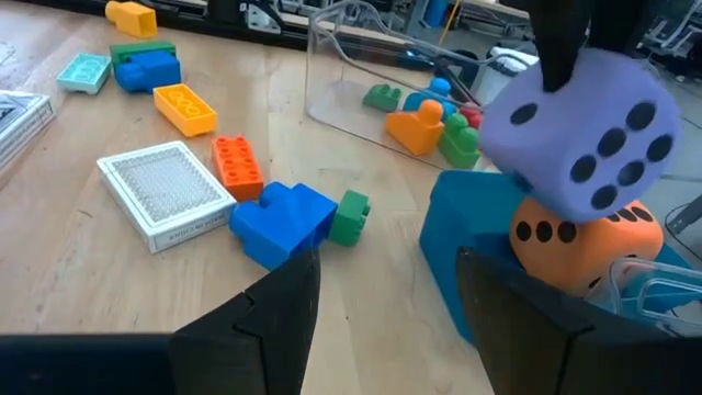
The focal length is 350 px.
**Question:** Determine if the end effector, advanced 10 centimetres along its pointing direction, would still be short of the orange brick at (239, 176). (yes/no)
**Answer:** yes

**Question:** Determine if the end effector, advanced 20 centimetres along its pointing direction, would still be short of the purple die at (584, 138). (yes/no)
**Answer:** no

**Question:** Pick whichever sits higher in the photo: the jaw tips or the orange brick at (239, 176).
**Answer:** the orange brick at (239, 176)

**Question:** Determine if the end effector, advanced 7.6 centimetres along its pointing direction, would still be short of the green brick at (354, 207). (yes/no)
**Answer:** yes

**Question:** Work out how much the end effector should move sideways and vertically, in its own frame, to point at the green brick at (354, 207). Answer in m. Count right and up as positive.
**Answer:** -0.009, -0.049

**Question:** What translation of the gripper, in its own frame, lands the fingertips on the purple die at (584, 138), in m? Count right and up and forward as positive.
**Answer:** 0.110, 0.021, 0.087

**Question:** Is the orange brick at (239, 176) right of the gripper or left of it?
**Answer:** left

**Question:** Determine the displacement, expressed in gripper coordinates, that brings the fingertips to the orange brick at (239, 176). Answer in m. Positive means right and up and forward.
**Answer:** -0.105, -0.029, 0.184

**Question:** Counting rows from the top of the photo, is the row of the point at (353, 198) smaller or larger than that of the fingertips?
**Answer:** smaller

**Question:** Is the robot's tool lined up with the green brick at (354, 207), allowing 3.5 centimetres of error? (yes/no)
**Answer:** no

